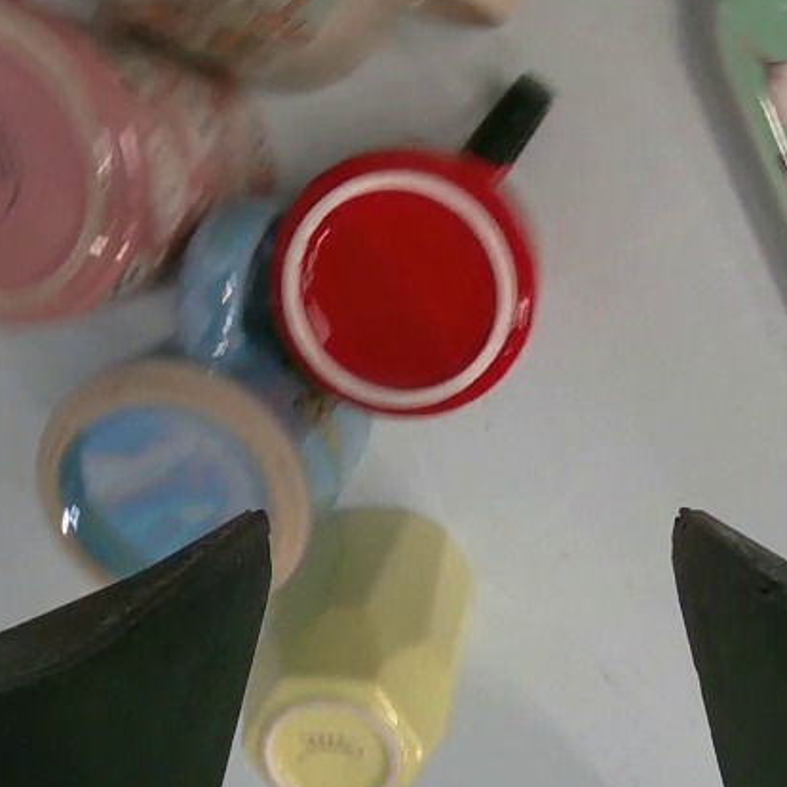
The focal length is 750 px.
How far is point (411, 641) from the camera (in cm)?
26.4
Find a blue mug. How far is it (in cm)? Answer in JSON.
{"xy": [200, 432], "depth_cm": 21.0}
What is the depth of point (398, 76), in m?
0.280
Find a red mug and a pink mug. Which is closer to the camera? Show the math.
Red mug: at (403, 265), depth ~ 22.0 cm
Pink mug: at (44, 160), depth ~ 18.5 cm
Depths: 18.5 < 22.0
Answer: pink mug
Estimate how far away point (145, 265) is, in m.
0.210
